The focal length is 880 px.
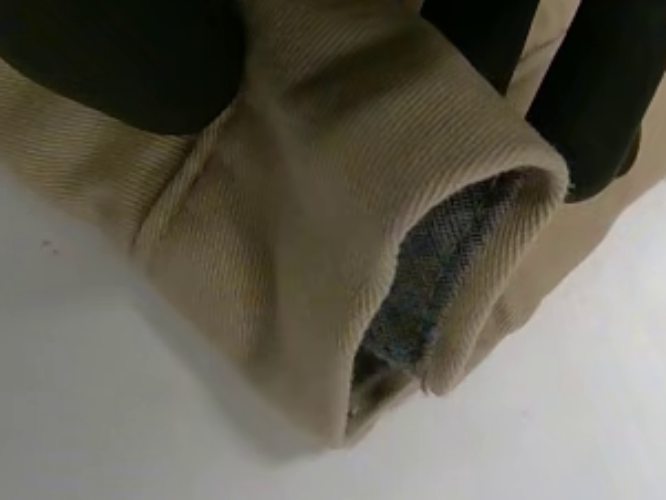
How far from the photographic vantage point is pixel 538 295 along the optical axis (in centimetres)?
17.1

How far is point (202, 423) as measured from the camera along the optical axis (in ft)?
0.43

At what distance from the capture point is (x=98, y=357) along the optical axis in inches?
4.91

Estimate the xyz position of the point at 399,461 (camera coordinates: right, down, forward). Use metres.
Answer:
(0.011, 0.034, 0.148)

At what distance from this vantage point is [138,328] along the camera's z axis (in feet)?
0.42

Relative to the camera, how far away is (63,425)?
0.12m

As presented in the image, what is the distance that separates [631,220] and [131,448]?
12.3 cm

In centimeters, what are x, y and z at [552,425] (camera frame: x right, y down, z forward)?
(4.1, 3.3, 16.8)

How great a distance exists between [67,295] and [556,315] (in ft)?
0.32

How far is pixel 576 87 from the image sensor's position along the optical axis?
0.13 m

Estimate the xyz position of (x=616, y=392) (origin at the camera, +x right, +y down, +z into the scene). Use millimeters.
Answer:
(57, 28, 179)

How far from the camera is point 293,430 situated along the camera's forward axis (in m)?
0.14

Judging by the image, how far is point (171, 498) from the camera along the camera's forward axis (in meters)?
0.13

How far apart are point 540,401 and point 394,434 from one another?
0.112ft

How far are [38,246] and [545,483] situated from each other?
99 millimetres

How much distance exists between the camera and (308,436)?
14.0cm
